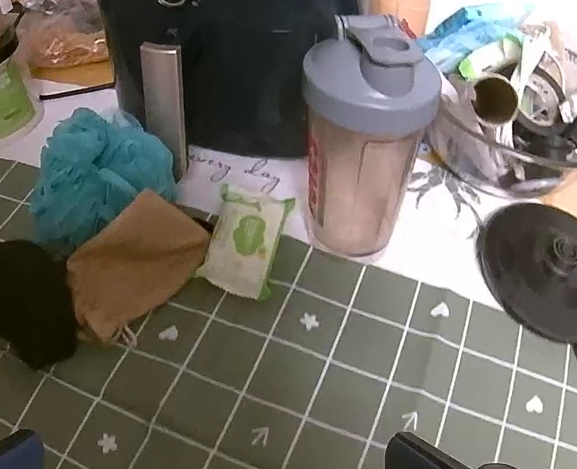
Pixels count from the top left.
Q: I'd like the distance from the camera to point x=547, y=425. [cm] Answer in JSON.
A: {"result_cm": 33.4}
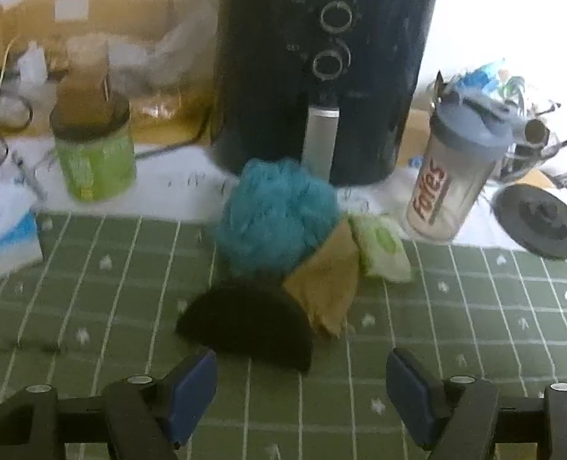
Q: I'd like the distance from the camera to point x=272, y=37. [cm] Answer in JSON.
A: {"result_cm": 43.3}
